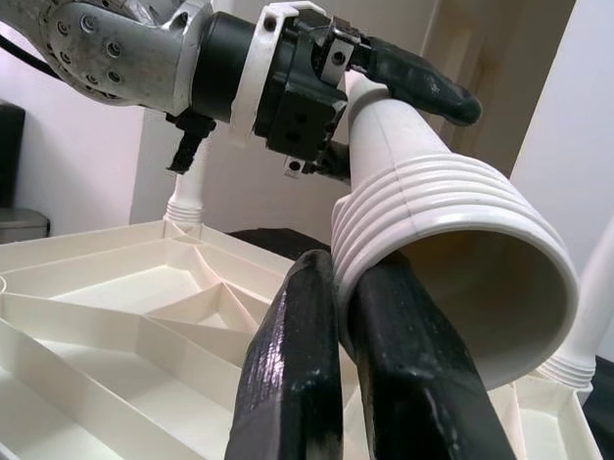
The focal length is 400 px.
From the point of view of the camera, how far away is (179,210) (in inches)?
19.66

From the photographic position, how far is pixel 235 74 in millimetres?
183

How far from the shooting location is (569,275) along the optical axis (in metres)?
0.073

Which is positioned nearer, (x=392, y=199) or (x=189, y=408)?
(x=392, y=199)

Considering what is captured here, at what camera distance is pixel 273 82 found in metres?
0.181

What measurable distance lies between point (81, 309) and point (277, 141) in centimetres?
22.9

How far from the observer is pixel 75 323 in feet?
1.014

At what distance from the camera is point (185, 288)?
0.450m

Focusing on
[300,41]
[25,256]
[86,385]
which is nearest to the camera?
[300,41]

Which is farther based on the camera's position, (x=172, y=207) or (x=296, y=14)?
(x=172, y=207)

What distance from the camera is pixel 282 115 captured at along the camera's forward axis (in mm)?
183

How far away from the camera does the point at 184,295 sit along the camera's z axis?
0.434 m

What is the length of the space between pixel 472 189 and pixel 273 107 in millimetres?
130

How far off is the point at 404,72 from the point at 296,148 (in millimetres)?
62

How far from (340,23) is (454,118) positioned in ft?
0.241

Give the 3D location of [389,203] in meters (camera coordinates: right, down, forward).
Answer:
(0.016, -0.005, 0.078)

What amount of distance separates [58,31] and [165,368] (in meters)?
0.236

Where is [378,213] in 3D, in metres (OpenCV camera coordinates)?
(0.014, -0.003, 0.078)

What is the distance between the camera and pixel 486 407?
6.1 centimetres

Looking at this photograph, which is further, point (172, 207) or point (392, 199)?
point (172, 207)

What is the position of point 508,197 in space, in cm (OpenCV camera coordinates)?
(3.9, -0.6, 7.6)

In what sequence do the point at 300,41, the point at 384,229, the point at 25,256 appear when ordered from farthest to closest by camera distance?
the point at 25,256
the point at 300,41
the point at 384,229

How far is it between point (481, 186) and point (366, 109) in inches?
4.39
